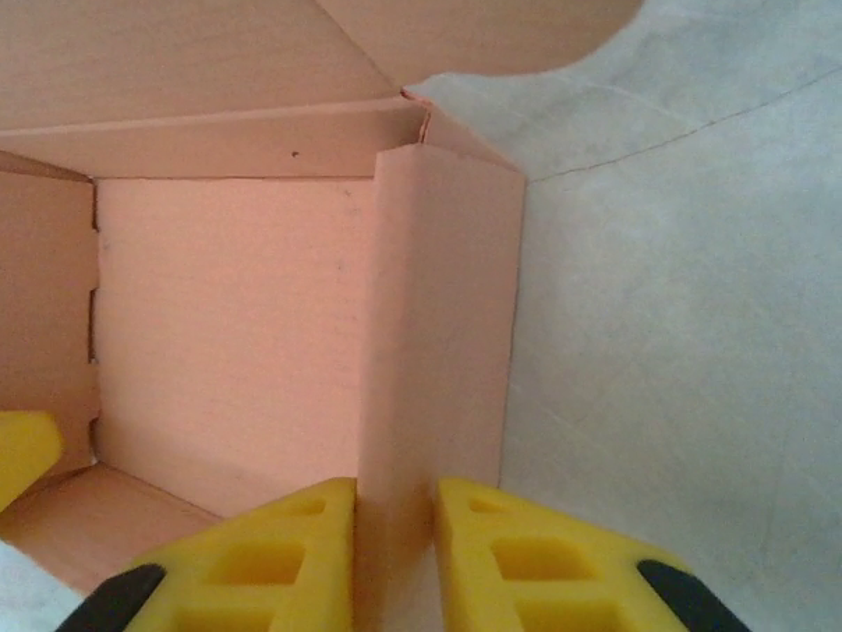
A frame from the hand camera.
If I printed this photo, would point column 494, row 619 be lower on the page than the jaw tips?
Yes.
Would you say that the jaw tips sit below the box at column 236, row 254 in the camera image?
Yes.
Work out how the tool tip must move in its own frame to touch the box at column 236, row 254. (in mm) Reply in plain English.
I can touch the box with my fingertips by moving 44 millimetres left, 17 millimetres up and 71 millimetres forward.
